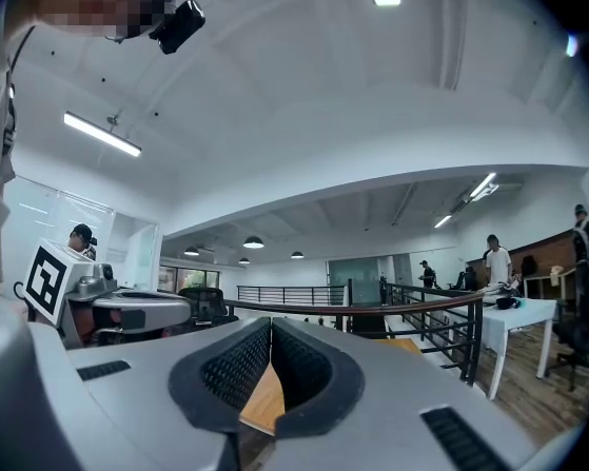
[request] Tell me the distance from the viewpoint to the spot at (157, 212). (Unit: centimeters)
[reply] 290.0 centimeters
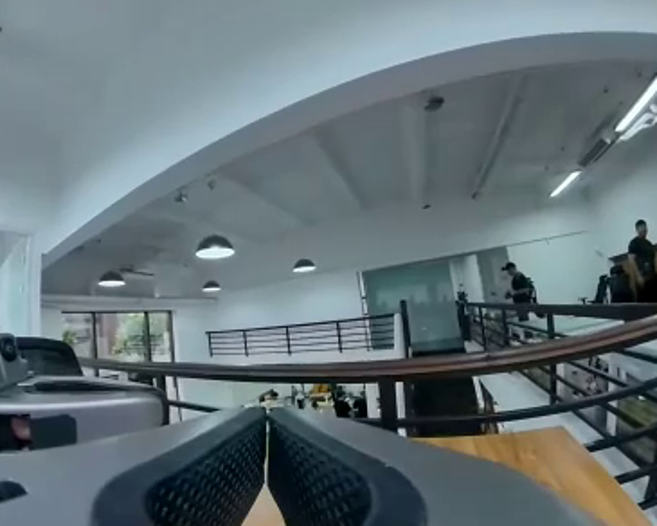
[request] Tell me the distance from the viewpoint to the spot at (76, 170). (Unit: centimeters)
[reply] 217.4 centimeters
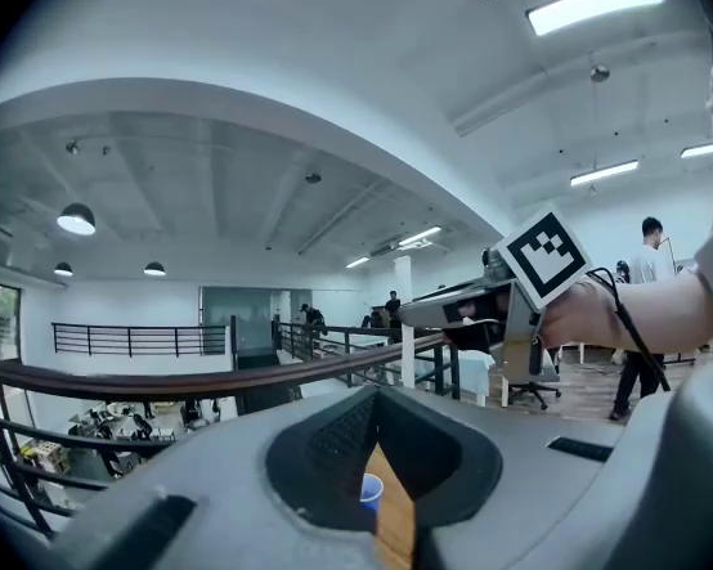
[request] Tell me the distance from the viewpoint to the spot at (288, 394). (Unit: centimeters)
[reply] 507.2 centimeters
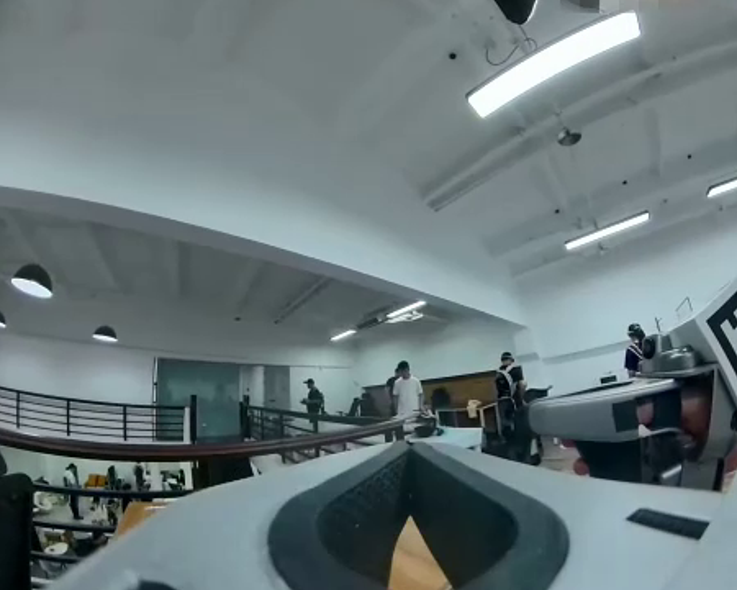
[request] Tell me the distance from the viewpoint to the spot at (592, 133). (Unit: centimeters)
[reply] 200.5 centimeters
